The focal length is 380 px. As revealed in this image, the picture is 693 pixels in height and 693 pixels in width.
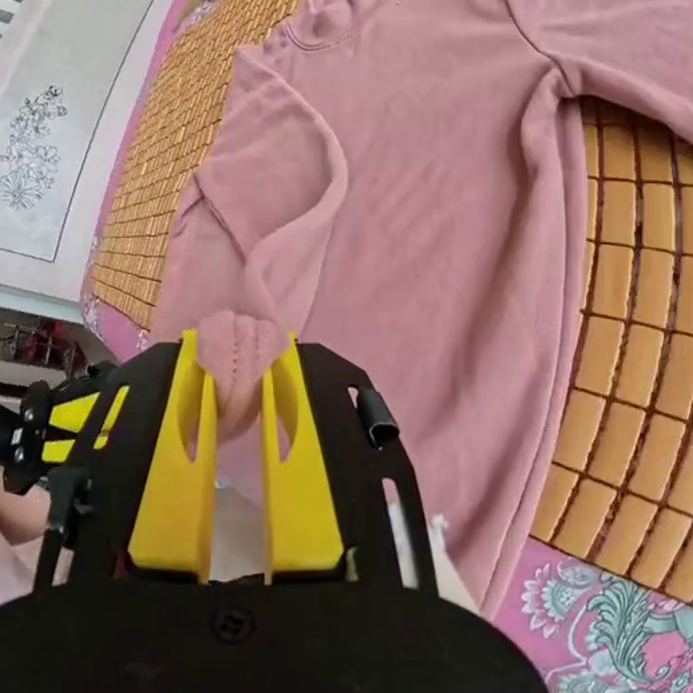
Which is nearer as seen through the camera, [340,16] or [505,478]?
[505,478]

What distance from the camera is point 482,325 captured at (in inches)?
8.69

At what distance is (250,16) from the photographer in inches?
20.10

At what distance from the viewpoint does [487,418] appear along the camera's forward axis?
20.7 centimetres

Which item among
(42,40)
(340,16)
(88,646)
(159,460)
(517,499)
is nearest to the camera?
(88,646)

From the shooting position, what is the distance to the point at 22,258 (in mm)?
803

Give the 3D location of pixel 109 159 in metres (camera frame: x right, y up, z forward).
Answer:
(-0.700, 0.587, 0.907)

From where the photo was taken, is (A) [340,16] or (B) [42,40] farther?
(B) [42,40]

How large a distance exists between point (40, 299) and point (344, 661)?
130.3 cm

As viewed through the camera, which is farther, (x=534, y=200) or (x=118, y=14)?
(x=118, y=14)

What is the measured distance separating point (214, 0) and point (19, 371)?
3.358 meters

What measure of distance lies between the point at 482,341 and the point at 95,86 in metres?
1.298

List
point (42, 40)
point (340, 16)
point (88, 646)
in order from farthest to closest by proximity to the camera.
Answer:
point (42, 40) > point (340, 16) > point (88, 646)

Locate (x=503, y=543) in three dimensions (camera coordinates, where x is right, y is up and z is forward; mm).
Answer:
(91, -104, 187)

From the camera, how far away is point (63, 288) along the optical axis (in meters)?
0.907

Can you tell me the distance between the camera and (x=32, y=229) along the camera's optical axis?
0.805m

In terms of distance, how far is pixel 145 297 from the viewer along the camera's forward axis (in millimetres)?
555

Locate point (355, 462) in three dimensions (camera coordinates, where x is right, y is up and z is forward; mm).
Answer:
(3, -24, 80)

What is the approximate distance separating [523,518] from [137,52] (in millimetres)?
1451

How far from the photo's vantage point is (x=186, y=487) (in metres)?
0.066

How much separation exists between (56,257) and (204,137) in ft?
2.385

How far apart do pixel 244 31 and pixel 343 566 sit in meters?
0.764

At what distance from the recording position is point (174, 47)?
79.1 centimetres
